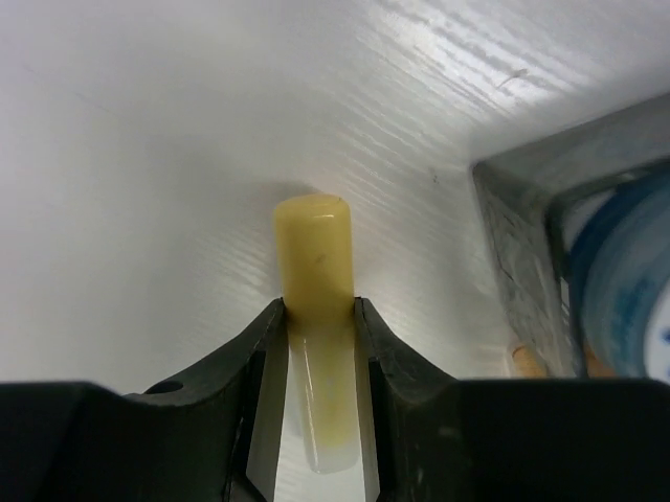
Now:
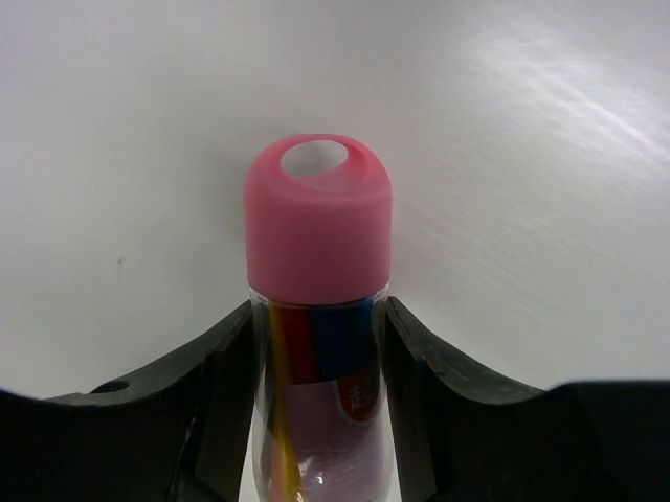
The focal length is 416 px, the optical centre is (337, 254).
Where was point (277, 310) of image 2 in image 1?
moved
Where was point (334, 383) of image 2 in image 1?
moved
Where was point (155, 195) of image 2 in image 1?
out of view
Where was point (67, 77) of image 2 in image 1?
out of view
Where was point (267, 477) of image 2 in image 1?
moved
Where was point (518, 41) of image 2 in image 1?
out of view
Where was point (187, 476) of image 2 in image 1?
on the gripper
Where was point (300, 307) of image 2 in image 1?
moved
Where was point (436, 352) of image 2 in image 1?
on the gripper
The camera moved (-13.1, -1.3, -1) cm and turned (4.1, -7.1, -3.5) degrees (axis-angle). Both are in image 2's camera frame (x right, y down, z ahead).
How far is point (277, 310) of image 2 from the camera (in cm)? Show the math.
Match in image 1: it moved, so can't triangulate
Depth ≈ 13.1 cm
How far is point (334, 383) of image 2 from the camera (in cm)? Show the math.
Match in image 1: it moved, so can't triangulate
Depth ≈ 13.0 cm
